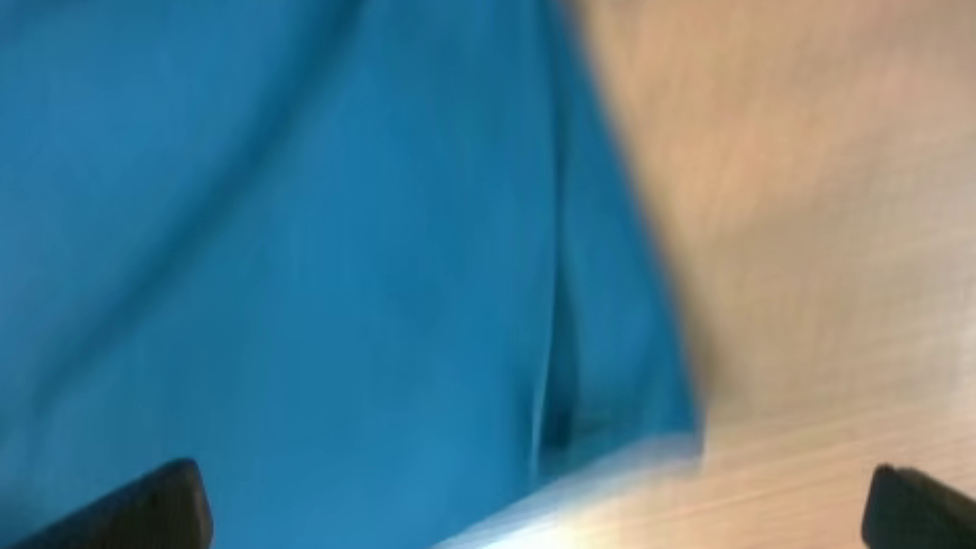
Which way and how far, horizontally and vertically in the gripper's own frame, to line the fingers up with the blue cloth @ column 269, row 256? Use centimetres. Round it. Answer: left by 14 centimeters, then down by 7 centimeters
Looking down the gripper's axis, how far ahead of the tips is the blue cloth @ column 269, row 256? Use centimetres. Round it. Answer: 23 centimeters
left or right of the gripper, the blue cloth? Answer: left
